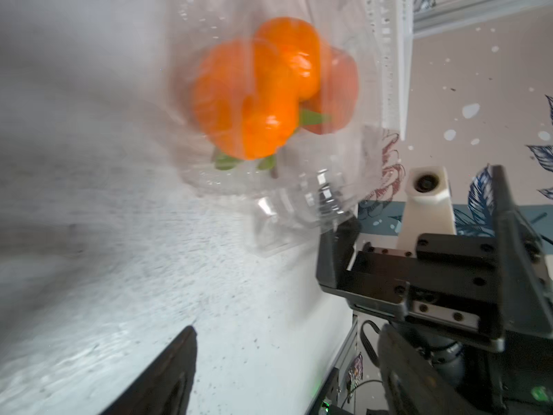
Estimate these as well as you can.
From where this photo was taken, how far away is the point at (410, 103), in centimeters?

57.9 cm

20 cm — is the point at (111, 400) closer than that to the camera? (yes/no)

Yes

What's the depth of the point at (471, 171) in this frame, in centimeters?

50.0 cm

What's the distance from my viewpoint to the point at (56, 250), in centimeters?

9.9 cm

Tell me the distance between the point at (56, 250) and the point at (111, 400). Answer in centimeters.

7.6 cm

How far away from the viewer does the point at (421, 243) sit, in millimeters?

187 mm

